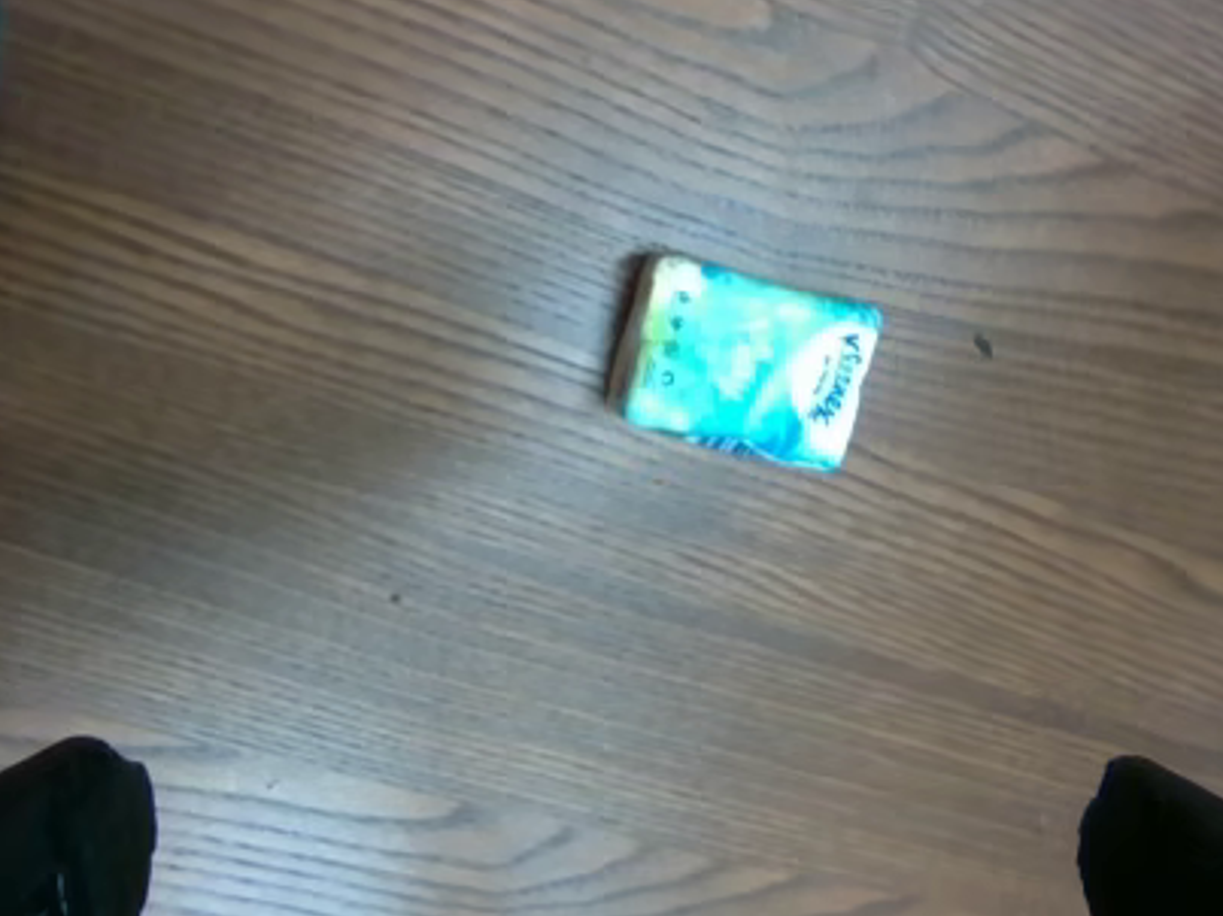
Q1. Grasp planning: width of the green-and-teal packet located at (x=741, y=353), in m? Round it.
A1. My estimate is 0.05 m.

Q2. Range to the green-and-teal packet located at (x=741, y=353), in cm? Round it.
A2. Roughly 30 cm from the viewpoint.

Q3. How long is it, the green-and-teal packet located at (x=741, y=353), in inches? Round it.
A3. Looks like 3 in.

